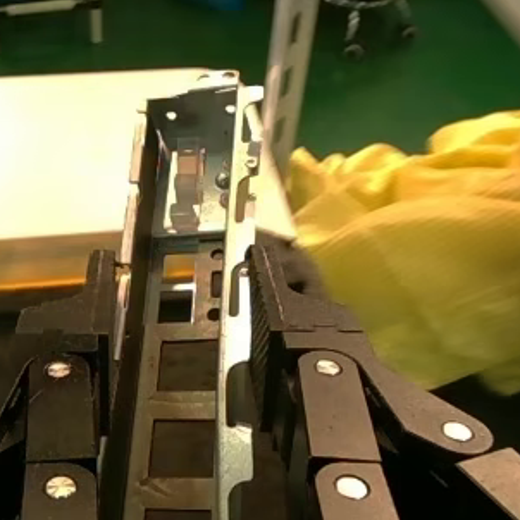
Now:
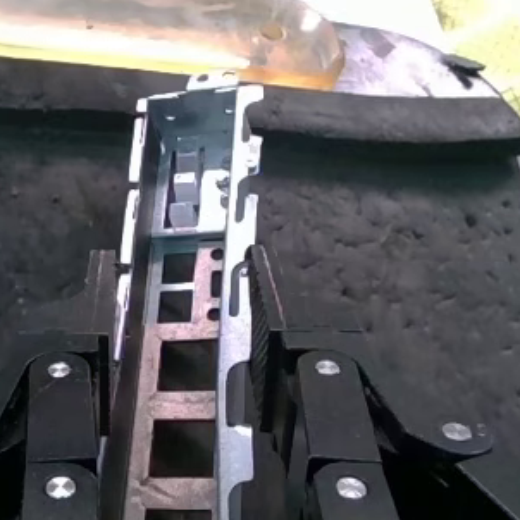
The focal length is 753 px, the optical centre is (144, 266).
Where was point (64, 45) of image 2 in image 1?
[64, 274]
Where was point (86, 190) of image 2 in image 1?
hidden
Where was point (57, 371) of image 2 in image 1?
on the gripper
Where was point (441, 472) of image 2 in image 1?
on the gripper
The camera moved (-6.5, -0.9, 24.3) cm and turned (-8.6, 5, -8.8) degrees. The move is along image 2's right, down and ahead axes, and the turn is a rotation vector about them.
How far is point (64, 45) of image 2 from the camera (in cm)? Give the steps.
In image 1: (64, 274)
Lens distortion: small
Corrected for the turn = (64, 274) rotated by (8.6, -5, 8.8) degrees = (4, 142)
Disparity in y = 142 - 45 = 97 px
Pixels from centre = 142 - 266 = -124 px
Depth = (focal length * move down - pixels from centre * move ahead) / disparity = (753 * (-0.9) - (-124) * 24.3) / 97 = (-677.7 - (-3013.2)) / 97 = 2335.5 / 97 = 24.1 cm
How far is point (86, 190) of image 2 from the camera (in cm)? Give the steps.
In image 1: hidden, so can't triangulate
Depth: about 21.7 cm
